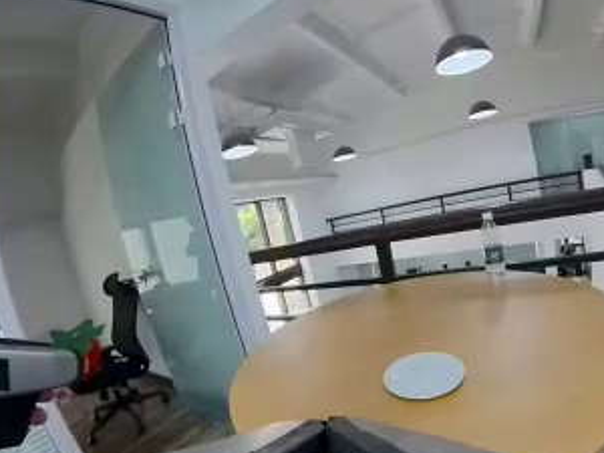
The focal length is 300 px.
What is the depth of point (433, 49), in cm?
453.6
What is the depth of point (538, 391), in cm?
42.1
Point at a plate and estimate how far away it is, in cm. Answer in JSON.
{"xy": [425, 377], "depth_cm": 55.1}
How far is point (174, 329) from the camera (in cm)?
188.2
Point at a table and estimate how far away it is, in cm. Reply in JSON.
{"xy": [556, 333], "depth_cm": 55.8}
